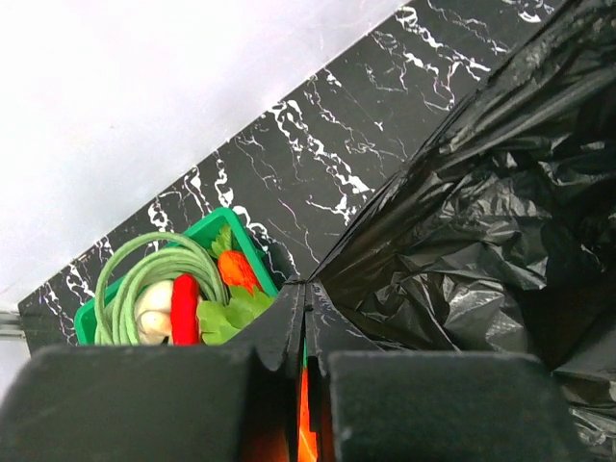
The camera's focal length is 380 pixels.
Query: What is the direct line distance between pixel (23, 234) and pixel (377, 175) in cm? Number only.
Result: 46.7
Query: I want to know how far pixel (44, 233) is from the camera. Use cm. Number only.
Result: 50.5
Query: What's the camera depth reading for pixel (295, 190) in cm? Number only.
Result: 49.2
